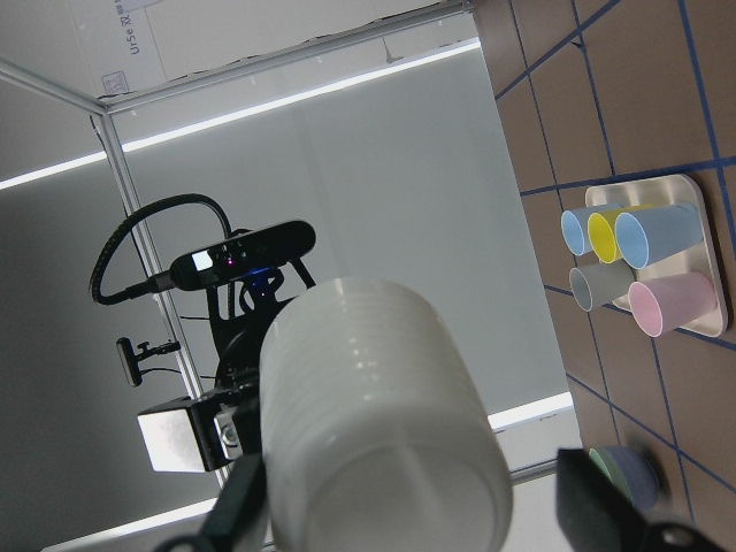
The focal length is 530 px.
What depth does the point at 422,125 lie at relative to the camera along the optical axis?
91.88 inches

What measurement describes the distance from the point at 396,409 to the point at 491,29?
4.064 ft

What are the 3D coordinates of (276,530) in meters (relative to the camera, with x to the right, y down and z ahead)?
(-0.019, 0.052, 0.108)

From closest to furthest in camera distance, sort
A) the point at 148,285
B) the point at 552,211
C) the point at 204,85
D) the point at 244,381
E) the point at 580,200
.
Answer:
the point at 244,381, the point at 148,285, the point at 580,200, the point at 552,211, the point at 204,85

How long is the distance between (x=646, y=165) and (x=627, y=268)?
0.194 m

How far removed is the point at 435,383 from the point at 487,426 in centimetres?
1.6

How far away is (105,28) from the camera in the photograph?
2302 millimetres

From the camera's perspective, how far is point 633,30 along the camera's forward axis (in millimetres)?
700

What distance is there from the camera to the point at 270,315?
300mm

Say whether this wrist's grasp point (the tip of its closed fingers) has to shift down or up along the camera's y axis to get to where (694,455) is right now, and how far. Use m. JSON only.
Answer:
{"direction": "down", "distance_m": 0.236}

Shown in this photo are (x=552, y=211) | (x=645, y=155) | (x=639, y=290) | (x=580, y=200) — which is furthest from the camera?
(x=552, y=211)

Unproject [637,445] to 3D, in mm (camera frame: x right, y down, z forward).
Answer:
(537, 341, 1072)

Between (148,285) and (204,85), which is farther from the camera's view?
(204,85)

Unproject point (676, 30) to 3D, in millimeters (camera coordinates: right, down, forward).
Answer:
(357, -287, 620)

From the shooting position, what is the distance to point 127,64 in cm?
232.6

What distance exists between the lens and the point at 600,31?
2.537 feet

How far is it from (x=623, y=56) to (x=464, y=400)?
76.4 centimetres

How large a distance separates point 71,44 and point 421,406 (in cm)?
274.5

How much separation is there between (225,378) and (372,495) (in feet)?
0.563

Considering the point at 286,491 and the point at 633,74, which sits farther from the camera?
the point at 633,74

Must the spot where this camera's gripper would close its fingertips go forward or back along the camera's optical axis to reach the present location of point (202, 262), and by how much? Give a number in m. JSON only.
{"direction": "forward", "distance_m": 0.136}

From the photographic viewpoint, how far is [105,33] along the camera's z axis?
2305 mm

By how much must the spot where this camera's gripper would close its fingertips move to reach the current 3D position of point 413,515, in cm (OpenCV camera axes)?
(-0.1, 0.0, -3.1)

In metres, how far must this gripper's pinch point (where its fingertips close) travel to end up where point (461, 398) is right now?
0.039

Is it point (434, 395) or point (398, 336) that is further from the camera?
point (398, 336)

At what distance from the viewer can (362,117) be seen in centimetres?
232.7

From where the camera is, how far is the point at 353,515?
0.129m
